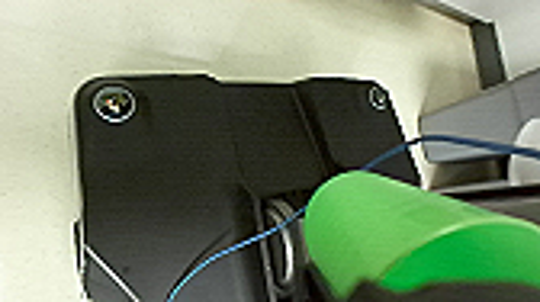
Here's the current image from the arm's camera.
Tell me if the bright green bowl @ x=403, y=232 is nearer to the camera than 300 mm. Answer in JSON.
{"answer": true}
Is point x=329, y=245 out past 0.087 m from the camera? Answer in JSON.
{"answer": true}
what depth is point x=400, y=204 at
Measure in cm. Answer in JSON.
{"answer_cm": 14.4}
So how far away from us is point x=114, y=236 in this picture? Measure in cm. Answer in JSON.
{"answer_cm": 37.9}
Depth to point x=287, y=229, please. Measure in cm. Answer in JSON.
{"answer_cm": 36.6}
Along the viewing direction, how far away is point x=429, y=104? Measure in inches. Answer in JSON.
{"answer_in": 44.3}
